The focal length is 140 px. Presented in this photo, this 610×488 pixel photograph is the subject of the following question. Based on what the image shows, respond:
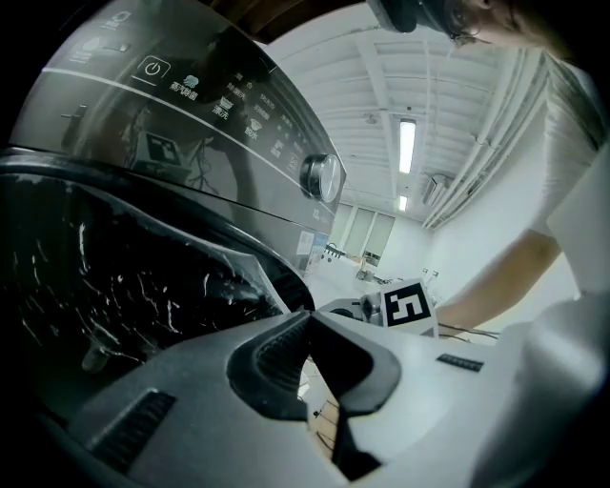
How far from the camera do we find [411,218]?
4288 millimetres

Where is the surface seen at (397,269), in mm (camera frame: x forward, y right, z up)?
(4293, 3019, -890)

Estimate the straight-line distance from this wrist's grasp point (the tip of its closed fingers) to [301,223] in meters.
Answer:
0.108

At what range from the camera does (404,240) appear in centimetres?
430.7

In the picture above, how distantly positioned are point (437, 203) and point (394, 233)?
6.599 feet

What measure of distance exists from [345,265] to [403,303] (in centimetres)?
320.4

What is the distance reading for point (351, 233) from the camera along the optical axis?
5249 mm

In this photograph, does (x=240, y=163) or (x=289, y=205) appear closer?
(x=240, y=163)

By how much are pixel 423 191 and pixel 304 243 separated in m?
4.001

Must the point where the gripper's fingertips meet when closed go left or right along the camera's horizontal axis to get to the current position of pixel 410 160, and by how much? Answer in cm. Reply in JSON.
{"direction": "right", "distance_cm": 154.9}

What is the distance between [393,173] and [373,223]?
2.553 meters

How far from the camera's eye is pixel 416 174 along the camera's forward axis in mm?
2404

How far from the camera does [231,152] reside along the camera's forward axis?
0.085m

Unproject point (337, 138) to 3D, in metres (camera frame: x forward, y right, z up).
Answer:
(2.447, 0.604, 2.057)

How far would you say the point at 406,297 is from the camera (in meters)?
0.156

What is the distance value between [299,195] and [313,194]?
0.082 feet

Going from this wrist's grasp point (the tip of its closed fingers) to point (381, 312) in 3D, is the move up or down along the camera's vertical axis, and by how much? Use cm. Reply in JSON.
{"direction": "down", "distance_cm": 4.0}

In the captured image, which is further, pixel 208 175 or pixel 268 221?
pixel 268 221

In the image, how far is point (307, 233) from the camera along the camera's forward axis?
0.203 metres

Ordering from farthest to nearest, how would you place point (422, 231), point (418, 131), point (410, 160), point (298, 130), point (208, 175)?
point (422, 231) → point (410, 160) → point (418, 131) → point (298, 130) → point (208, 175)

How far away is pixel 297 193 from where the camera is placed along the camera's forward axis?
15.9cm

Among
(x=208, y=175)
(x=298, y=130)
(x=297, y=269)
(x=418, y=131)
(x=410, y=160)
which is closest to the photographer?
(x=208, y=175)

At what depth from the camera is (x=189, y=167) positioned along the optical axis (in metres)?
0.067

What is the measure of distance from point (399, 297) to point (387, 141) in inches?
99.59

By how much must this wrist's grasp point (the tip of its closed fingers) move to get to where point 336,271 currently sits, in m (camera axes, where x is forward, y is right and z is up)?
(3.169, 0.684, -0.614)

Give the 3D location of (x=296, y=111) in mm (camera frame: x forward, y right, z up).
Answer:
(116, -10, 133)

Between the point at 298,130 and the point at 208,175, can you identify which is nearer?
the point at 208,175
